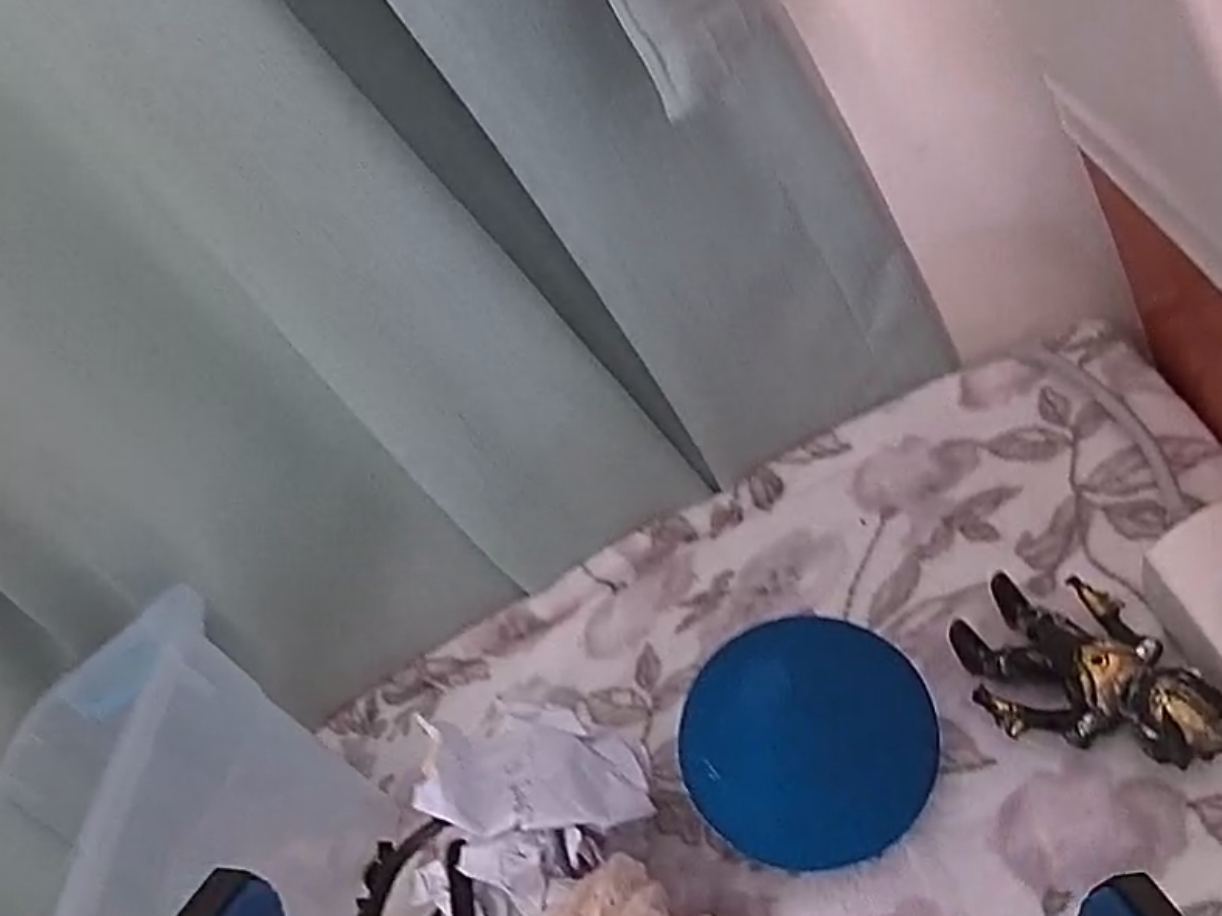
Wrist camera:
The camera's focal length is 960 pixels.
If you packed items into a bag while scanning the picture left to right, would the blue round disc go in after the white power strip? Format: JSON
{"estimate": "no"}

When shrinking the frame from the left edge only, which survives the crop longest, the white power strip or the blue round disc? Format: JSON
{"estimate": "the white power strip"}

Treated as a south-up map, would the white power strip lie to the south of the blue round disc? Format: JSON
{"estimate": "yes"}

